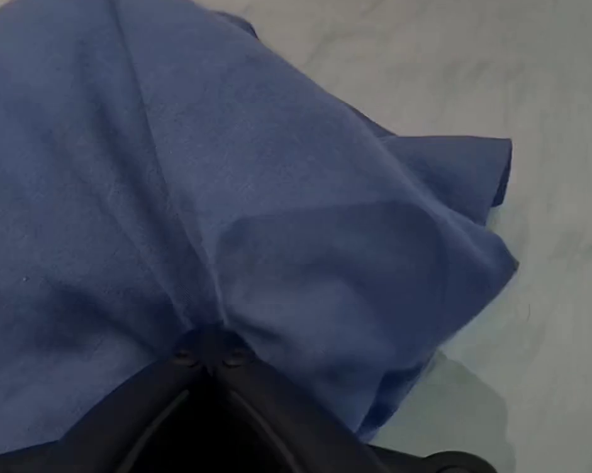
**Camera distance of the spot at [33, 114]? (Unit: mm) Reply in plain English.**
I'd say 95mm.

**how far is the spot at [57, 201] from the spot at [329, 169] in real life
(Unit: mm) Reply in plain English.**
About 86mm apart.

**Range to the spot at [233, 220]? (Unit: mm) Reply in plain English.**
About 100mm.

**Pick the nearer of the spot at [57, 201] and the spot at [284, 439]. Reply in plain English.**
The spot at [284, 439], it seems.

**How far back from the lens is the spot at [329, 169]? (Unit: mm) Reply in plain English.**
Approximately 97mm.

